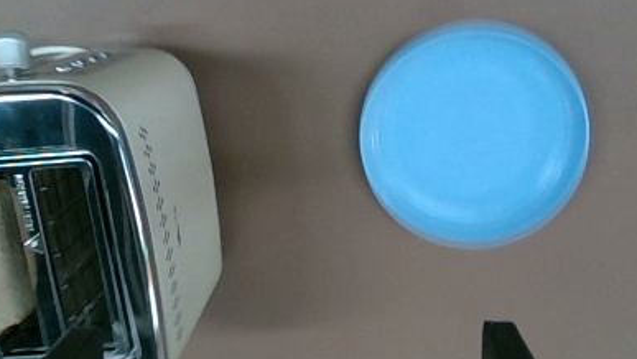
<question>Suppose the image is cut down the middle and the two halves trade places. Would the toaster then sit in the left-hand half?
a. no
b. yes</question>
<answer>a</answer>
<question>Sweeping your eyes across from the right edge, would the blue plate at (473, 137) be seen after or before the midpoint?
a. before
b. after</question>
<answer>a</answer>
